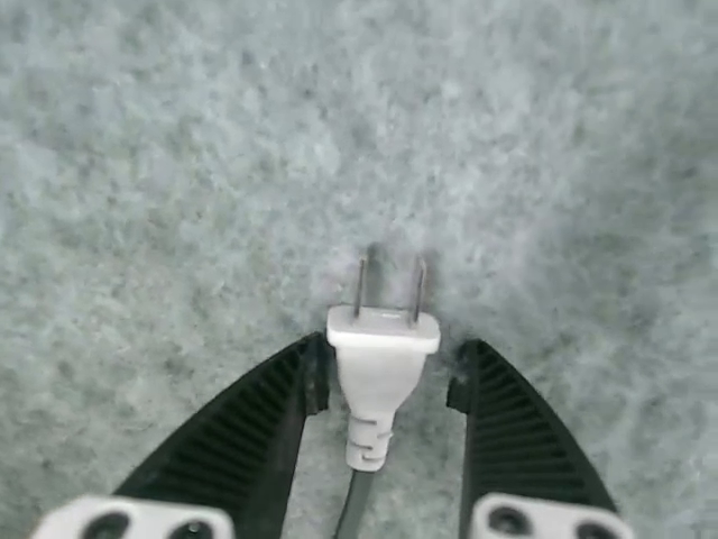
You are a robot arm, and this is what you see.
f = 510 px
Input: Quick check: how far is the surface at (268,130) from the white plug @ (381,337)?
Output: 2 in
Input: how much farther is the surface at (450,371) compared to the surface at (268,130)
Output: 1 in
Input: camera to the white plug @ (381,337) distance pls
Output: 4 in
Input: Can you estimate how far the surface at (250,384) is from the surface at (42,176)?
Output: 2 in
Input: At what distance from the camera does the surface at (42,176) appear?
Output: 4 in
Input: What's the distance from my viewpoint to the surface at (413,402)?
Output: 5 in
Input: What's the range from the camera to the surface at (561,311)?
Output: 5 in
